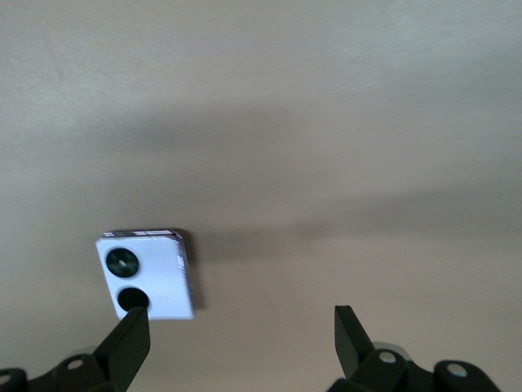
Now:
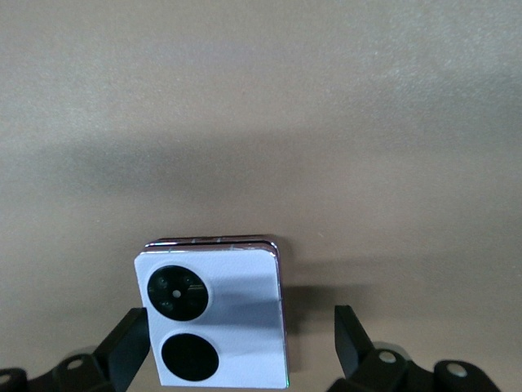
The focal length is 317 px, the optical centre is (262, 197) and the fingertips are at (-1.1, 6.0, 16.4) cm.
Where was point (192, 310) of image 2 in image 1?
[130, 272]
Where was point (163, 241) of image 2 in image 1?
[114, 232]
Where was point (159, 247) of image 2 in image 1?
[111, 236]
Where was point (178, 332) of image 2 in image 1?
[124, 285]
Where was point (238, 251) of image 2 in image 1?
[154, 239]
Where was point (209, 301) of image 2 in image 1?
[139, 267]
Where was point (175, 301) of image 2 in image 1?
[121, 268]
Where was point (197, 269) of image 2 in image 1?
[133, 249]
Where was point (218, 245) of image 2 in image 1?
[144, 235]
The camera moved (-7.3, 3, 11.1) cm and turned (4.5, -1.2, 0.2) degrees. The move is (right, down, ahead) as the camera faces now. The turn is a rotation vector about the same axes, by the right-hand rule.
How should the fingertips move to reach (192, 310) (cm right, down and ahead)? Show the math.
Same point in image 1: (130, 272)
Lens distortion: small
Corrected for the turn = (130, 272) rotated by (-4.5, 1.2, -0.2) degrees = (135, 299)
Parallax in x = 135 − 192 = -57 px
Pixels from centre = 135 − 262 = -127 px
Depth = (focal length × move right − pixels from centre × move ahead) ÷ parallax = (317 × (-7.3) − (-127) × 11.1) ÷ (-57) = (-2314.1 − (-1409.7)) ÷ (-57) = -904.4 ÷ (-57) = 15.9 cm
Right of the camera = (x − centre x) × depth ÷ focal length = (192 − 262) × 15.9 ÷ 317 = -3.5 cm
Down from the camera = (y − centre y) × depth ÷ focal length = (310 − 197) × 15.9 ÷ 317 = 5.7 cm
Offset = (right, down, depth) − fingertips = (-3.5, 5.7, 15.9) − (-1.1, 6.0, 16.4) = (-2.4, -0.3, -0.5) cm
Between the fingers? maybe
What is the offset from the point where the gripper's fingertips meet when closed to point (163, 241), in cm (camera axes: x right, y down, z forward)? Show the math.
Same point in image 1: (114, 232)
Lens distortion: small
Corrected for the turn = (114, 232) rotated by (-4.5, 1.2, -0.2) degrees = (120, 258)
Parallax in x = 120 − 163 = -43 px
Pixels from centre = 120 − 262 = -142 px
Depth = (focal length × move right − pixels from centre × move ahead) ÷ parallax = (317 × (-7.3) − (-142) × 11.1) ÷ (-43) = (-2314.1 − (-1576.2)) ÷ (-43) = -737.9 ÷ (-43) = 17.2 cm
Right of the camera = (x − centre x) × depth ÷ focal length = (163 − 262) × 17.2 ÷ 317 = -5.4 cm
Down from the camera = (y − centre y) × depth ÷ focal length = (241 − 197) × 17.2 ÷ 317 = 2.4 cm
Offset = (right, down, depth) − fingertips = (-5.4, 2.4, 17.2) − (-1.1, 6.0, 16.4) = (-4.3, -3.6, 0.8) cm
Between the fingers? no
